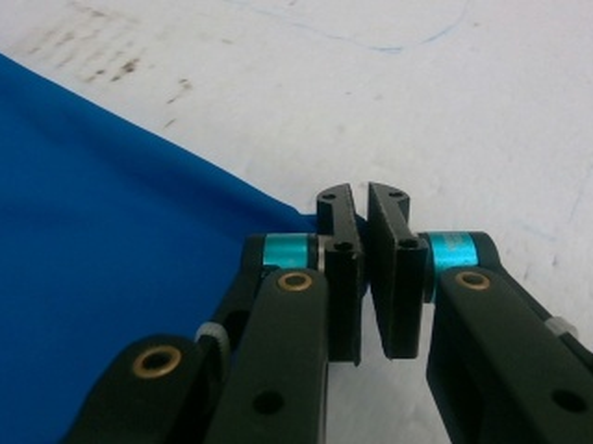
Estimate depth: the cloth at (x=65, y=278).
5.4 in
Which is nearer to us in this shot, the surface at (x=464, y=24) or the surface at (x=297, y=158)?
the surface at (x=297, y=158)
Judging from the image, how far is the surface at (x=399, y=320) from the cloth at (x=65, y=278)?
4.4 in
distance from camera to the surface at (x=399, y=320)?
3.4 in
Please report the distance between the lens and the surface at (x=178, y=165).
5.7 in
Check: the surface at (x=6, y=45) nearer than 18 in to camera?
yes
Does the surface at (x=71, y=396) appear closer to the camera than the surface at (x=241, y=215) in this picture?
yes
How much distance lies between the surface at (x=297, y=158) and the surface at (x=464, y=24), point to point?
4.0 in
